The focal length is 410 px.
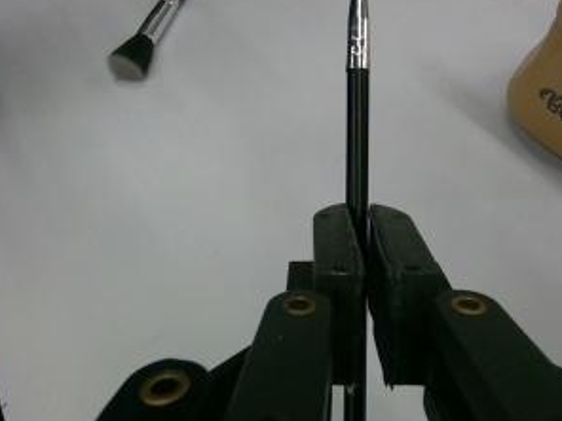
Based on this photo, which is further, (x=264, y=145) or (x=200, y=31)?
(x=200, y=31)

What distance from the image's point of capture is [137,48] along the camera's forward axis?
0.278 m

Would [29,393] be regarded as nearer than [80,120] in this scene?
Yes

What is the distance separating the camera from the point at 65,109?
0.926 feet

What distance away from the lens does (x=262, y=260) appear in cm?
20.5

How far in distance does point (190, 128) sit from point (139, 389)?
21.3 centimetres

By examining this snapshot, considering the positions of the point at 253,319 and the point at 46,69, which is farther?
the point at 46,69

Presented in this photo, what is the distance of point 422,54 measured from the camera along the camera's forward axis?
0.248 metres

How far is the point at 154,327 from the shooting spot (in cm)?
20.0

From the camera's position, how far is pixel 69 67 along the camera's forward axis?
11.87 inches

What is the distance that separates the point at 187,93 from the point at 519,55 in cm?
20.6

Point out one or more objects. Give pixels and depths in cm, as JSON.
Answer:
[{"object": "thin black brush", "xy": [355, 128], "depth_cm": 8.8}]

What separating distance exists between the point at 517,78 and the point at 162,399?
0.217 meters

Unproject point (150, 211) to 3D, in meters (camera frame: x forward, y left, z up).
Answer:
(0.231, 0.070, -0.001)

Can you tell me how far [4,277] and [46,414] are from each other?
3.09 inches

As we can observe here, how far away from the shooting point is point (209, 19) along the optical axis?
0.300 metres

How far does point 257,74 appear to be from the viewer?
0.266 m

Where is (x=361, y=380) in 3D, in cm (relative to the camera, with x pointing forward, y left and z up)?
(8.5, -1.7, -3.6)
